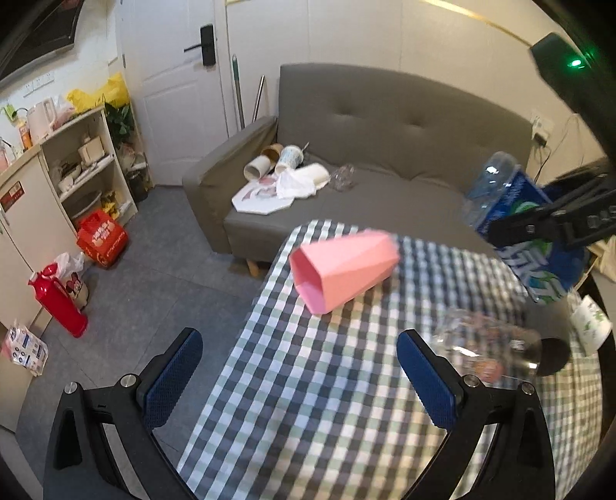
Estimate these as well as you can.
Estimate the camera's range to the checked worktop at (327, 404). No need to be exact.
0.17 meters
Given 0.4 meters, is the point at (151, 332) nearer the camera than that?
nope
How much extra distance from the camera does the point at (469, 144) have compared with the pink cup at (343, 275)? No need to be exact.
0.50 meters
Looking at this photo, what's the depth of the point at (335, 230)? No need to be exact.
0.31 meters
